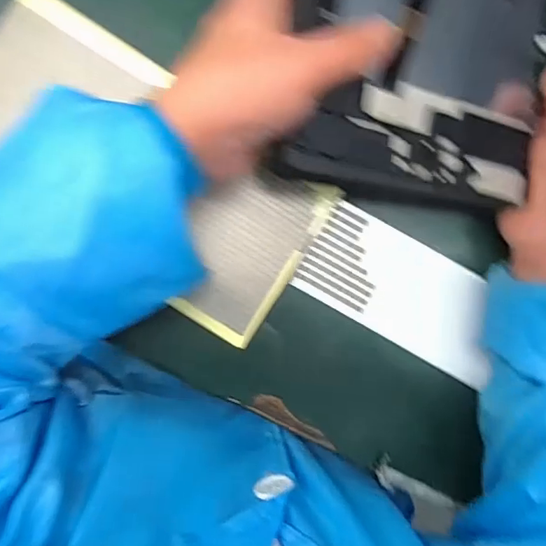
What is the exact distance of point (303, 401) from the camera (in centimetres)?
33.4

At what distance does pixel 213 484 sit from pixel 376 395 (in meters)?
0.124

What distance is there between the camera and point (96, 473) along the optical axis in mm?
226

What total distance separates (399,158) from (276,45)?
8.7cm

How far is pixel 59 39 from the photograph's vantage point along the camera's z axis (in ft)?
1.001

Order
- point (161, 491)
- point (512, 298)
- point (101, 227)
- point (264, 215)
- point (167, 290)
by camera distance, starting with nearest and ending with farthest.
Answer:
point (101, 227), point (161, 491), point (167, 290), point (512, 298), point (264, 215)

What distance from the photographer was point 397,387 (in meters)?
0.336

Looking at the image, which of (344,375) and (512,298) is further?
(344,375)

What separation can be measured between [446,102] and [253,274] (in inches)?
5.85

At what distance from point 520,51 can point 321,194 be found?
5.67 inches

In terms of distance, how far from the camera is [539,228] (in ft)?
0.979

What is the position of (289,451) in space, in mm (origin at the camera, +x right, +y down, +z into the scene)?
(8, 107, 322)

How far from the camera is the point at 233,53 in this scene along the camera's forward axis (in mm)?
227

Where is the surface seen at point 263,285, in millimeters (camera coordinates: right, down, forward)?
(-7, 7, 326)

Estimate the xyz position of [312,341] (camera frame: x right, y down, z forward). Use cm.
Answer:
(2.4, 4.2, 33.2)

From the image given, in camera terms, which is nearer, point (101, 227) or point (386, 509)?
point (101, 227)

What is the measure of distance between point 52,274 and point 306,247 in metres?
0.163

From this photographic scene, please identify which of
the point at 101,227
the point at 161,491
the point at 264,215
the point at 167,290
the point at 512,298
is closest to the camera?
the point at 101,227

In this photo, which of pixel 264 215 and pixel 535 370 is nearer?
pixel 535 370

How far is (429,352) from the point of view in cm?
33.2

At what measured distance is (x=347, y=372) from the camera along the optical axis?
33.4 cm

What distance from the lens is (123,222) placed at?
0.709ft

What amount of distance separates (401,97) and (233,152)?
0.097 m
